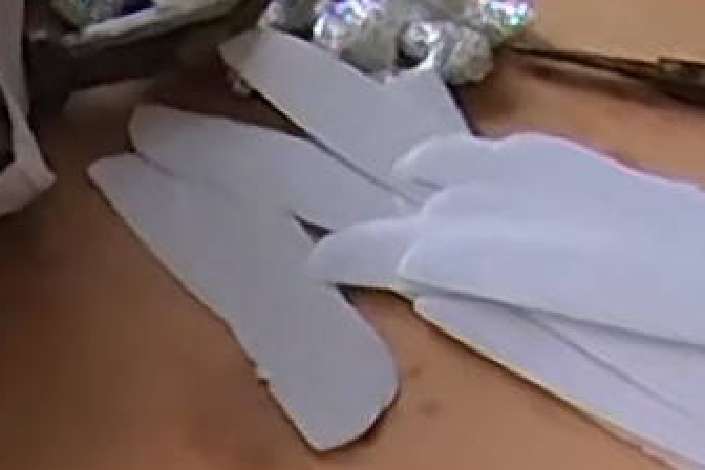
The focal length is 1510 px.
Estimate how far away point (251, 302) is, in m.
0.507
